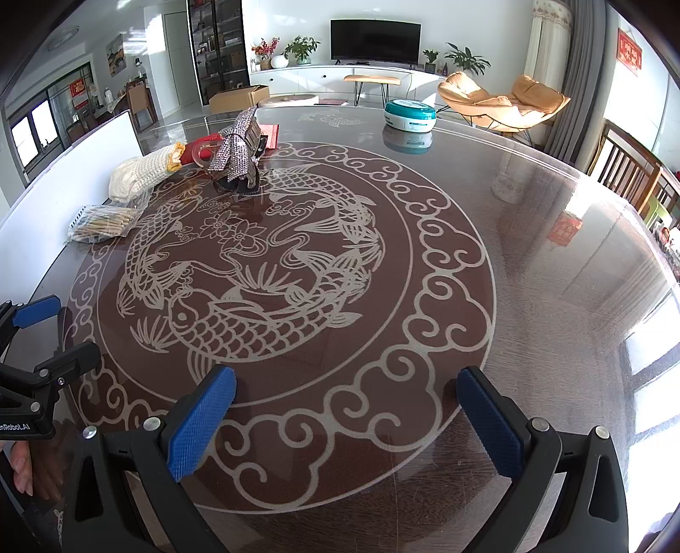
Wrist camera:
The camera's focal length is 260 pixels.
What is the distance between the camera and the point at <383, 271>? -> 15.1 cm
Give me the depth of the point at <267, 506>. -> 7.9 cm
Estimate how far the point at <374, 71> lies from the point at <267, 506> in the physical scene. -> 280.3 cm
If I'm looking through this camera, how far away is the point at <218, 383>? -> 9.3 cm
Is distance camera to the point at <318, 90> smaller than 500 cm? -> yes
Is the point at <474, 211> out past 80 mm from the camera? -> yes
